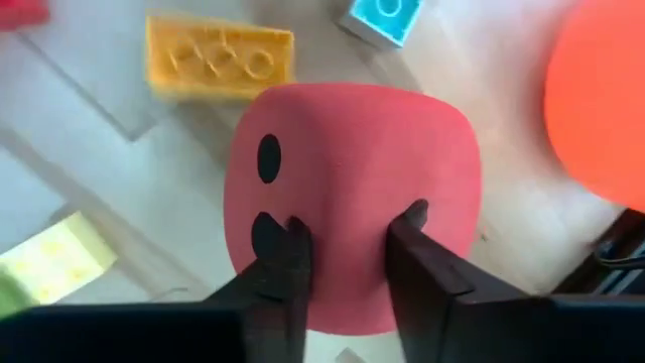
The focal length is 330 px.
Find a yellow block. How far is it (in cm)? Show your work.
Location: (216, 58)
Edge pixels: (147, 56), (292, 60)
Size in the image = √((292 − 147)² + (60 − 56)²) = 145 px
True size ≈ 6.5 cm
Distance from the camera = focal length × true size / size in the image = 330 × 6.5 / 145 = 14.8 cm
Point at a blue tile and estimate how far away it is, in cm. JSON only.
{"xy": [388, 15], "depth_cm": 16.3}
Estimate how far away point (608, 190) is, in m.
0.181
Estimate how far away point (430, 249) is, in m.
0.080
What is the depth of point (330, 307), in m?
0.096
